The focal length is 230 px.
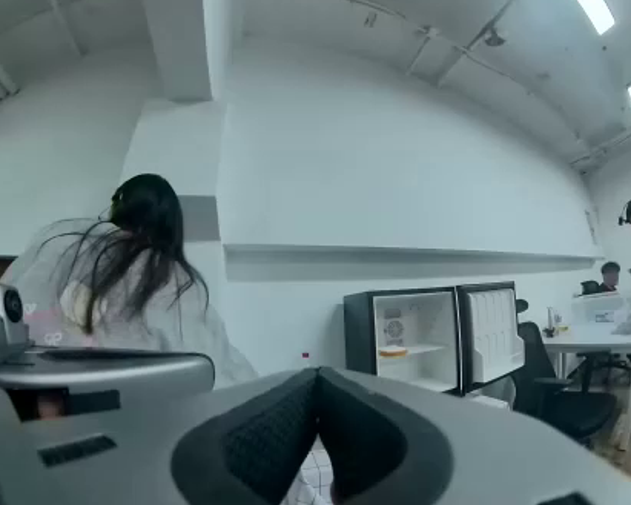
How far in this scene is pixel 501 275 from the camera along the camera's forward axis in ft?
4.999

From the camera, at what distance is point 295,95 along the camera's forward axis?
4.113 feet

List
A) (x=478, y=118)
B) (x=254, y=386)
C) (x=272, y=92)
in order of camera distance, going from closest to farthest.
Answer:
(x=254, y=386)
(x=272, y=92)
(x=478, y=118)

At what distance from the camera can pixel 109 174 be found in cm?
90.1

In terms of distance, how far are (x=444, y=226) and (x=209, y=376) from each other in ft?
4.742

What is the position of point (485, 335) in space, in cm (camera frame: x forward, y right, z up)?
(82.1, 72.8, -35.2)

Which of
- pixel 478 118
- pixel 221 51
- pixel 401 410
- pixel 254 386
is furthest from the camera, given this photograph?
pixel 478 118

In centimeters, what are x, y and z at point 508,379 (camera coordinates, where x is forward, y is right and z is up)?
(113.5, 127.6, -83.7)

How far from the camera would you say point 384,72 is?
1540 mm

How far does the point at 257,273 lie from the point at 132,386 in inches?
41.58

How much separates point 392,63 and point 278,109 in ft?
3.924

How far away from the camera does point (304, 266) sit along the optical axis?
3.842 ft

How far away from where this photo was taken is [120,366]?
0.073m

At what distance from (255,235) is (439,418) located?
996 millimetres

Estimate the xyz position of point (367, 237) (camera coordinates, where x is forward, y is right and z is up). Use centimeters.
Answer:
(112.6, 25.8, 7.7)

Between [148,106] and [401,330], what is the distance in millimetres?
1587

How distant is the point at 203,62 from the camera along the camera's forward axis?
726 millimetres

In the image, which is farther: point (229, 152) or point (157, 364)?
point (229, 152)

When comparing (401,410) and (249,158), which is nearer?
(401,410)

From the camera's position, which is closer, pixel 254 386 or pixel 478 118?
pixel 254 386

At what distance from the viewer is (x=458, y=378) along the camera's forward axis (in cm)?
79.3

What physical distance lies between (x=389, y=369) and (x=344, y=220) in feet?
2.417

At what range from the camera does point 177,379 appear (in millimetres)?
93
